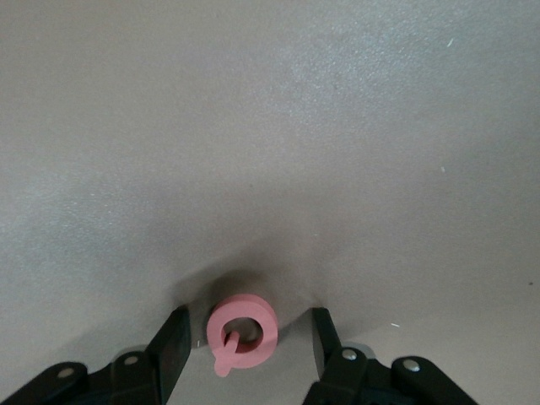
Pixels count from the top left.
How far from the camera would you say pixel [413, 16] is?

13.5 centimeters

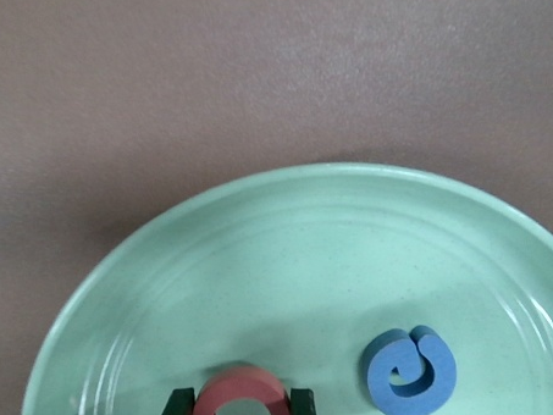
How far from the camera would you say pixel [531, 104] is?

15.6 centimeters

